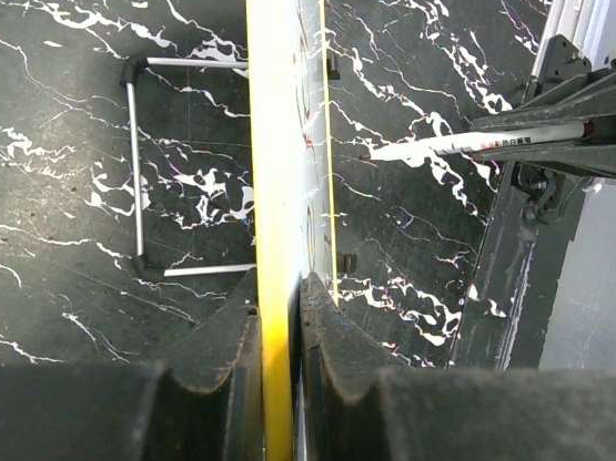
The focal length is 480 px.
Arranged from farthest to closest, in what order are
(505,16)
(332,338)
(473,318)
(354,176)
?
(505,16), (473,318), (354,176), (332,338)

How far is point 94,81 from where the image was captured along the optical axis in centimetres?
32.1

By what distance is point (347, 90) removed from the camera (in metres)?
0.42

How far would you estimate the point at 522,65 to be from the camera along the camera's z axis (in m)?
0.53

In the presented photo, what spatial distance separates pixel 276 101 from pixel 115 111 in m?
0.26

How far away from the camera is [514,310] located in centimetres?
50.4

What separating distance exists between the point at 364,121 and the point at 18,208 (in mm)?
281

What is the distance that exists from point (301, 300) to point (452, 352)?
0.39m

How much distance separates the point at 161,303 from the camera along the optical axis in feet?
1.10

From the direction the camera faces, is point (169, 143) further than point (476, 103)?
No

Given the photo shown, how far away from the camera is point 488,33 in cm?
50.9

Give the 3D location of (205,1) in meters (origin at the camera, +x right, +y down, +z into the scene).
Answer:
(-0.079, -0.176, 0.362)

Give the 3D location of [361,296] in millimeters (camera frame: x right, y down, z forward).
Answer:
(45, 56, 416)

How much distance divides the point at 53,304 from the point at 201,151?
14.6 cm

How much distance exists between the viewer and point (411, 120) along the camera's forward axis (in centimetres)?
45.2

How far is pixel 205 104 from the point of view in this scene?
1.173ft

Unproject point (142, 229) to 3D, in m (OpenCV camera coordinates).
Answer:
(-0.116, 0.000, 0.332)

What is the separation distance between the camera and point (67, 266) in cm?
30.7

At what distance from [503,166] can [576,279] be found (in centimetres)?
16.8

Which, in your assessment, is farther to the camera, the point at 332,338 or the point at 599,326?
the point at 599,326

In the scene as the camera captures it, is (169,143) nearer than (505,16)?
Yes

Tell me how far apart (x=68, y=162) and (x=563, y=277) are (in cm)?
51.2

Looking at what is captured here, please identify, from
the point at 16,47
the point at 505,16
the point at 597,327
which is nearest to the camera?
the point at 16,47
